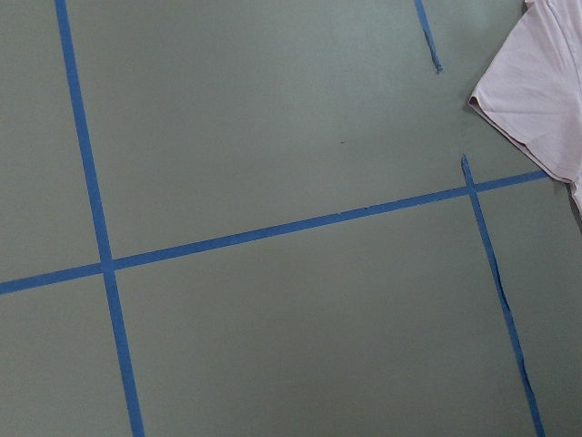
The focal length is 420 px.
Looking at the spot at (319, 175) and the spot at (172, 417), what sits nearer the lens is the spot at (172, 417).
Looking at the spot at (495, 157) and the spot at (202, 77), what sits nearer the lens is the spot at (202, 77).
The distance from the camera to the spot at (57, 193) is 15.5 inches.
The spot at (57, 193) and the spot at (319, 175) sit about 10.1 inches from each other.
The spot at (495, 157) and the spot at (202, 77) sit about 13.9 inches from each other.
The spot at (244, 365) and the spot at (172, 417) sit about 3.1 inches from each other.
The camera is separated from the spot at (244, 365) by 16.1 inches.
